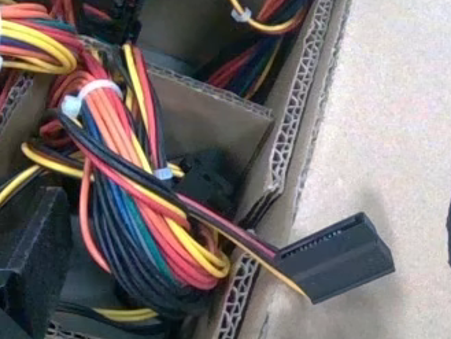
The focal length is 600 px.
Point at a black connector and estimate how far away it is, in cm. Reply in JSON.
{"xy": [337, 258], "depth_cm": 13.7}
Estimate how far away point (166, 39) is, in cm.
31.3
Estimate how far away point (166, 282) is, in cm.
14.6
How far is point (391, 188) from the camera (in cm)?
18.9
